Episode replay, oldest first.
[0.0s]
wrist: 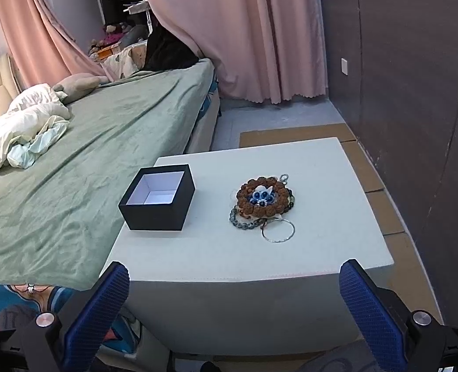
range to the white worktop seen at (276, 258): 36.4 cm
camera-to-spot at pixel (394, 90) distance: 82.8 cm
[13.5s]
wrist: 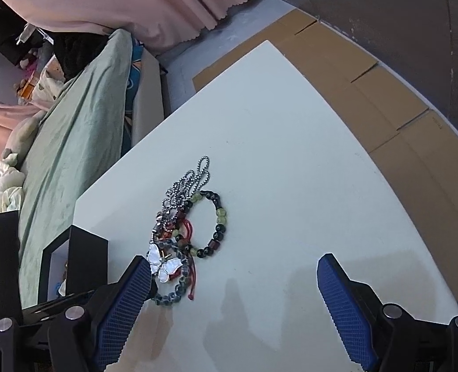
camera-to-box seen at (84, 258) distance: 29.0 cm
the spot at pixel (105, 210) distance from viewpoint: 37.8 cm
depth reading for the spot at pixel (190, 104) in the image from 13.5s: 36.1 cm
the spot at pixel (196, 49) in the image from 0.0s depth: 162.7 cm
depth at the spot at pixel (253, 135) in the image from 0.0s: 164.4 cm
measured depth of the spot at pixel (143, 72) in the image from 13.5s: 119.1 cm
